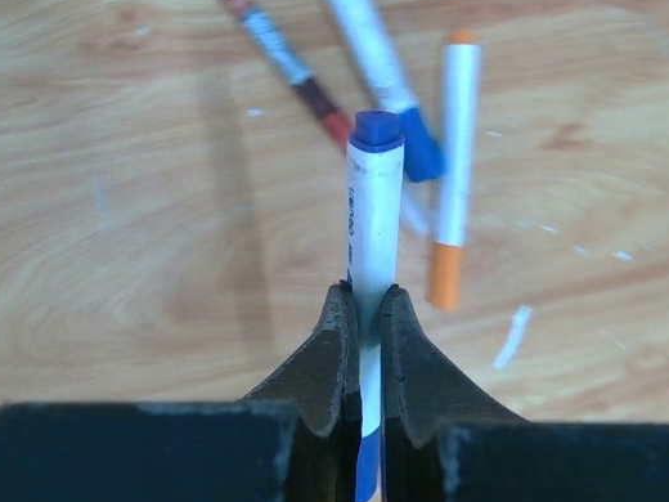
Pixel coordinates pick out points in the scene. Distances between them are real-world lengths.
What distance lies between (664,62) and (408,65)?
13.2 cm

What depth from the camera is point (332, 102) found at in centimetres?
22.8

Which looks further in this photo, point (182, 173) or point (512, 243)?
point (512, 243)

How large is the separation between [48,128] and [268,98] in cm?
8.4

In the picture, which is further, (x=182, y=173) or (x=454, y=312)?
(x=454, y=312)

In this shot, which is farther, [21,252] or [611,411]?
[611,411]

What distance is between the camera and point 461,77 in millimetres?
231

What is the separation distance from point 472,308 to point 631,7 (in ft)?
0.531

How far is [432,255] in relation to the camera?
0.822 ft

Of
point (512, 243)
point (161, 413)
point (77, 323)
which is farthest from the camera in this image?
point (512, 243)

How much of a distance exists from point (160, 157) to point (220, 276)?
5.4 centimetres

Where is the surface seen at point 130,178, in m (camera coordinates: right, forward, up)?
(-0.080, 0.226, 0.029)

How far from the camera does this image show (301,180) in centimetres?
23.7

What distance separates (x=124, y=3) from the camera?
21.3 cm

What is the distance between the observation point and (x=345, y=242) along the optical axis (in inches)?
9.68

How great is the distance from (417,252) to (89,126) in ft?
0.474

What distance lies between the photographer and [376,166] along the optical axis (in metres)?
0.119

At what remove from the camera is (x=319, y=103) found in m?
0.225

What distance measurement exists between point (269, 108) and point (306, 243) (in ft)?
0.193

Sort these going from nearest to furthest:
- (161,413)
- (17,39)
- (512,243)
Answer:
1. (161,413)
2. (17,39)
3. (512,243)

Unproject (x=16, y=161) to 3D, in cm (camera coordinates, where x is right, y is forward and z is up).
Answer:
(-12.0, 21.7, 3.4)

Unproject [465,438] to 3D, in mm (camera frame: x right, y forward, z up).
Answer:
(8, 34, -11)

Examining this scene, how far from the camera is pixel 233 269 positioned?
24.0 centimetres
